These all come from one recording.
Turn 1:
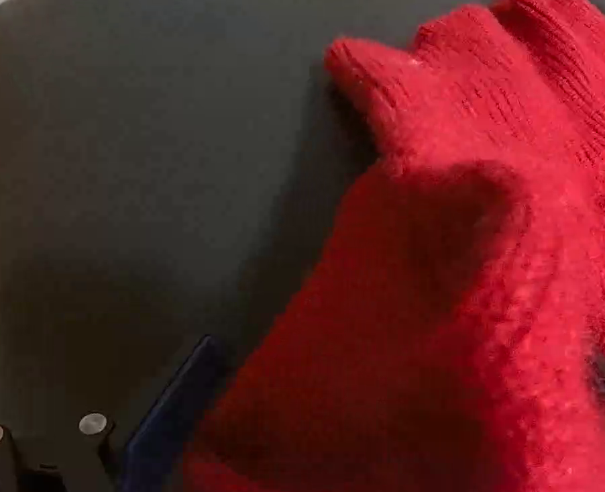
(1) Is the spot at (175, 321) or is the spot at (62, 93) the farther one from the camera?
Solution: spot at (62, 93)
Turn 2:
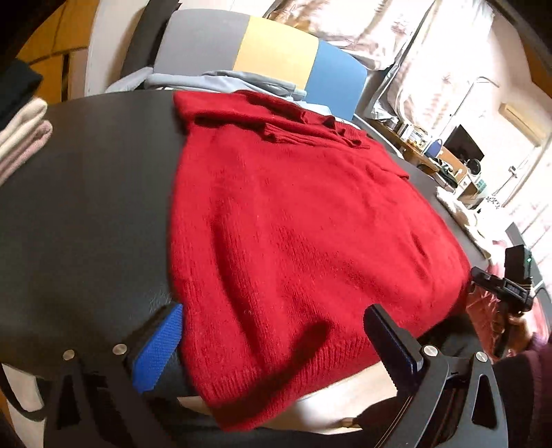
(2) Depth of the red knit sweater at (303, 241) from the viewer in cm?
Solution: 17
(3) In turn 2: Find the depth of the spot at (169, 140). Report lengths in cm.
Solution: 23
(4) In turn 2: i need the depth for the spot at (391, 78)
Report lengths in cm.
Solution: 99
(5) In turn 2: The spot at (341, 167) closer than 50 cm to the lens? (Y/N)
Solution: Y.
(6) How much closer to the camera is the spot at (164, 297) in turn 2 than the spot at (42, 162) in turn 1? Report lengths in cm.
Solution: 4
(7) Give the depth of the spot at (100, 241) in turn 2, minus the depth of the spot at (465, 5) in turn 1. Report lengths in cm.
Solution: -7
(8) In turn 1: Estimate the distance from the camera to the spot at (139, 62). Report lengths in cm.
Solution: 18
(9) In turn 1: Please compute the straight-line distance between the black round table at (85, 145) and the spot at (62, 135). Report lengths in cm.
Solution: 2
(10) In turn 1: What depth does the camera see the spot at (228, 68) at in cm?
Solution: 17
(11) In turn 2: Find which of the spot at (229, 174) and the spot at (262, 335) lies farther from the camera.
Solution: spot at (229, 174)
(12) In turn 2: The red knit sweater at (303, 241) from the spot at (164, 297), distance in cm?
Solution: 11
